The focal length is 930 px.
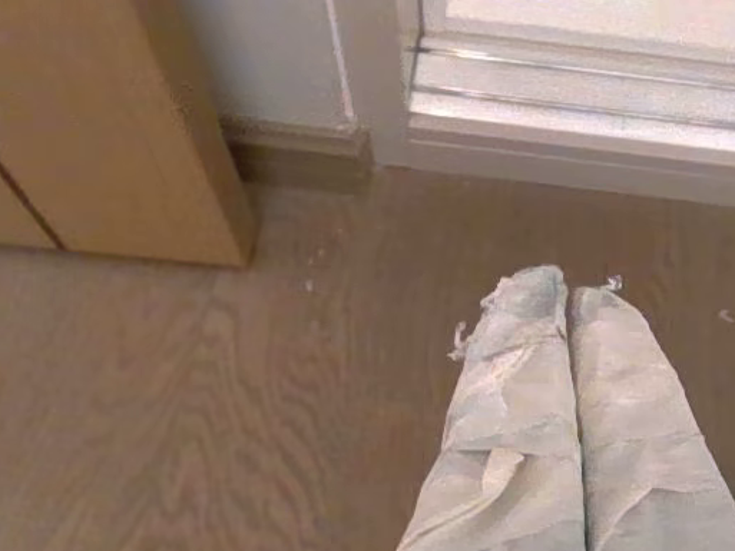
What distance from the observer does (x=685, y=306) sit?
2.644 ft

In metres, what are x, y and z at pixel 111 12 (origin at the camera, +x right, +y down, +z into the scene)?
(-0.142, -0.147, 0.555)

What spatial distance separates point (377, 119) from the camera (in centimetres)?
84.3

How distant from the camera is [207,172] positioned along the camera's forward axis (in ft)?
2.319

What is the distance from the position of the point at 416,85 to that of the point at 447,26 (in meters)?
0.072

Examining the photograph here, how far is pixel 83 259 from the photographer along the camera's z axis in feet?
2.868

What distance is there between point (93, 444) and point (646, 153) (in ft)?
1.759

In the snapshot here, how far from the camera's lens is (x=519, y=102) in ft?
2.749

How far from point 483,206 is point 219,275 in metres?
0.249

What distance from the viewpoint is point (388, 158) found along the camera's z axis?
35.16 inches

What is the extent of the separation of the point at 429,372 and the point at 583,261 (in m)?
0.172

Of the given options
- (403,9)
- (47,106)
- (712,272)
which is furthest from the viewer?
(712,272)

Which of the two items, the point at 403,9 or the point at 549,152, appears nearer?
the point at 403,9

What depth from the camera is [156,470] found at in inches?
30.50

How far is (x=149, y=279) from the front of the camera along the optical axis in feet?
2.821

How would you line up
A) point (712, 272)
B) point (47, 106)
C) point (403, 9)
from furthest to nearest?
point (712, 272)
point (403, 9)
point (47, 106)

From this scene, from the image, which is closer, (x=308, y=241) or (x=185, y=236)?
(x=185, y=236)

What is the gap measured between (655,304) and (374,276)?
24.9 cm

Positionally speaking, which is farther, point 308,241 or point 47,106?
point 308,241

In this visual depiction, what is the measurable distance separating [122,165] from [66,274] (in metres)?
0.206

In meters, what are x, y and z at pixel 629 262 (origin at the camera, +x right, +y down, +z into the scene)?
(0.240, -0.011, 0.832)

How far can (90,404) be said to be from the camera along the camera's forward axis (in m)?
0.808

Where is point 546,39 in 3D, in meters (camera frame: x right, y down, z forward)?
(0.165, -0.215, 0.856)
